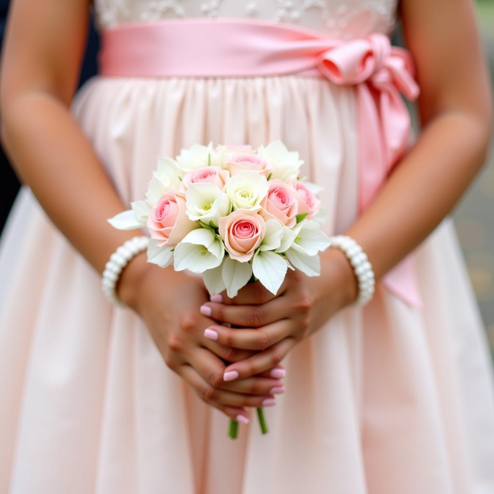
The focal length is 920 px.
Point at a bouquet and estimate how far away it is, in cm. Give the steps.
Position in the image: (231, 217)
Edge pixels: (132, 202), (328, 240)
Apparent size = √((328 − 132)² + (240 − 202)²) = 200 px
Physical size ≈ 14.6 cm
Distance = focal length × physical size ÷ apparent size = 920 × 14.6 ÷ 200 = 67.2 cm
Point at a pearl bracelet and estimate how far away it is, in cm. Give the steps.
Position in the image: (357, 266)
Edge pixels: (343, 235), (371, 298)
Apparent size = √((371 − 343)² + (298 − 235)²) = 69 px
Physical size ≈ 5.8 cm
Distance = focal length × physical size ÷ apparent size = 920 × 5.8 ÷ 69 = 77.3 cm
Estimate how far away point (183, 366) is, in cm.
73.8
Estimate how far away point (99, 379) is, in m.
0.829
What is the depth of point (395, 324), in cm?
83.8
